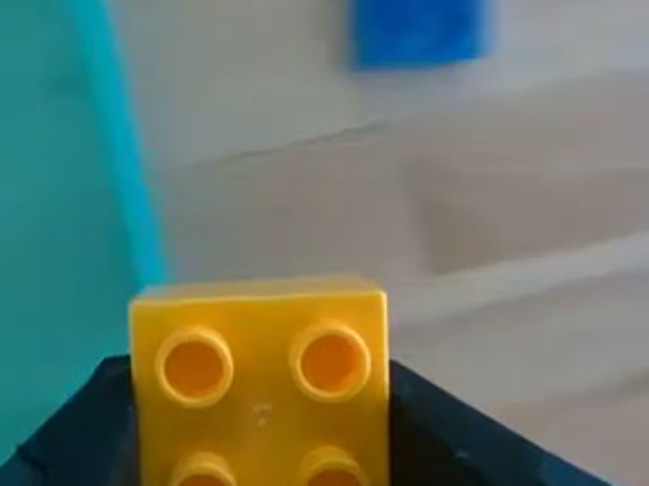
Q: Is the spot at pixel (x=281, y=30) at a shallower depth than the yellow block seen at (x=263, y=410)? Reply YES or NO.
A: NO
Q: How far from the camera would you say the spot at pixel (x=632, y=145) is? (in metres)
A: Close to 0.228 metres.
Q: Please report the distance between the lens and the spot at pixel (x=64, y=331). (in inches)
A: Close to 8.5 inches.
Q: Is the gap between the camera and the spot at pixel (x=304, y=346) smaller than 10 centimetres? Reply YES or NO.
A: YES
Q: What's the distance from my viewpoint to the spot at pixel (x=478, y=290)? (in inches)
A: Looks like 9.0 inches.
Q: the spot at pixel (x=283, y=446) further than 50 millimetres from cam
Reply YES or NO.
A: YES
